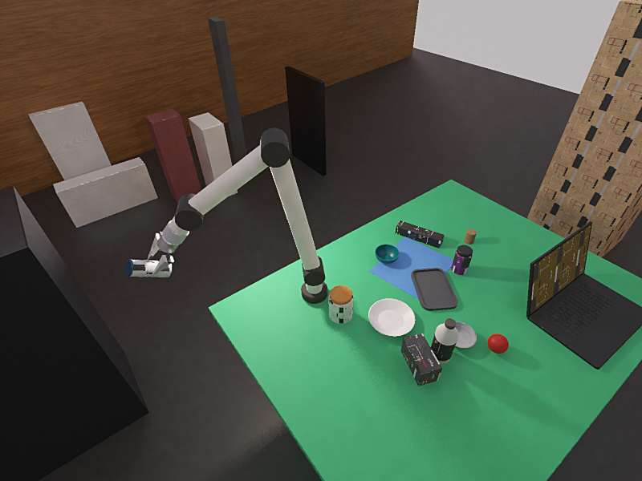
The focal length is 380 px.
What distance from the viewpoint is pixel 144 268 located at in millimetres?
1185

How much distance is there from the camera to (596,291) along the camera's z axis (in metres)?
1.373

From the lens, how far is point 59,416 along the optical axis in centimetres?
154.1

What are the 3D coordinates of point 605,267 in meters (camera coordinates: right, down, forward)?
(1.108, 0.105, 1.479)

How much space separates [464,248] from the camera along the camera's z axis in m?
1.415

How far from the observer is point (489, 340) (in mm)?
1205

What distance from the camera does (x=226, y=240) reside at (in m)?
2.818

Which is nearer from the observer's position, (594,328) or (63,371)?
(594,328)

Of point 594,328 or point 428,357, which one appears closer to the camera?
point 428,357

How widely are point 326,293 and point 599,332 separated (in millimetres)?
912

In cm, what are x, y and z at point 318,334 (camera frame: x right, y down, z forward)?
(-0.7, 31.8, 128.0)

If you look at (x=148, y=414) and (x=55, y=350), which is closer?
(x=55, y=350)

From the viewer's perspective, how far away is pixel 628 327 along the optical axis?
4.124 ft

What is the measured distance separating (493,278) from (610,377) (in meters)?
0.459

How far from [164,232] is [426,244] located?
102.9 cm

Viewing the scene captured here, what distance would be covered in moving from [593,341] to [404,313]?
597 millimetres

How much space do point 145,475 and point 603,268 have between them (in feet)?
6.852

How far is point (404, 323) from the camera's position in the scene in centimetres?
129.9

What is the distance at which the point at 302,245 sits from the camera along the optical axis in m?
1.208

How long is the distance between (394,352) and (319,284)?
33.3 centimetres

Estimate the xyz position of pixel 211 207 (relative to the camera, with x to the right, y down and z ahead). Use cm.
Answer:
(-30.8, -9.4, 106.7)

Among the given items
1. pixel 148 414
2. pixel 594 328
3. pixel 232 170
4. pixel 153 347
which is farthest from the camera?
pixel 153 347

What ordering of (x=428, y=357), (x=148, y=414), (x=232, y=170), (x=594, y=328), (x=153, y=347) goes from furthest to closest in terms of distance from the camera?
(x=153, y=347) → (x=148, y=414) → (x=594, y=328) → (x=428, y=357) → (x=232, y=170)
